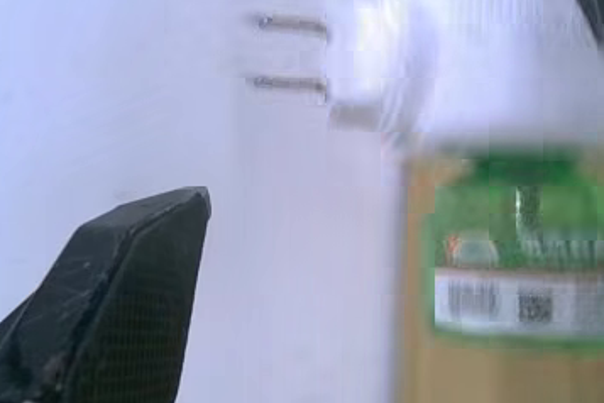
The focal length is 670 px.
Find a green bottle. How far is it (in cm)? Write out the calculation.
Location: (530, 270)
Edges: (525, 346), (530, 154)
Span in pixels = √((530 − 525)² + (346 − 154)²) = 192 px
Real span ≈ 3.2 cm
Distance from the camera = focal length × real span ÷ span in pixels = 670 × 3.2 ÷ 192 = 11.2 cm
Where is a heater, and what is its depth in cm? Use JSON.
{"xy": [550, 34], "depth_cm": 10.5}
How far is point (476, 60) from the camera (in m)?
0.108
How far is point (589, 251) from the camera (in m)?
0.108
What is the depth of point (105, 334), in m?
0.067
